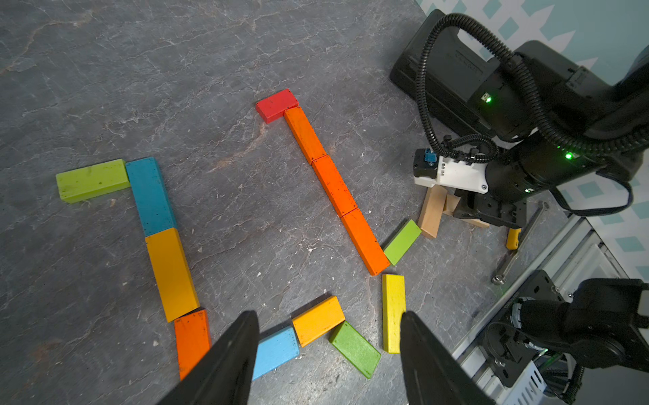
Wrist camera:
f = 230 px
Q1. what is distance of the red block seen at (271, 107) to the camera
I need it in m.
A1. approximately 0.349 metres

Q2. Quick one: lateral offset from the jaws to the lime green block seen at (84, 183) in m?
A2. 0.268 metres to the left

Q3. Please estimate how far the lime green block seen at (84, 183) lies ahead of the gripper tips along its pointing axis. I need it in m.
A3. approximately 0.167 metres

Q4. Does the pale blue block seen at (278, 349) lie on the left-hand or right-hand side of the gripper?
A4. left

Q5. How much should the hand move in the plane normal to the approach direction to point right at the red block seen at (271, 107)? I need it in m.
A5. 0.085 metres to the left, 0.045 metres up

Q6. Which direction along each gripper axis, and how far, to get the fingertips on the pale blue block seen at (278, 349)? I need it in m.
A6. 0.054 metres to the left, 0.167 metres down, 0.090 metres forward

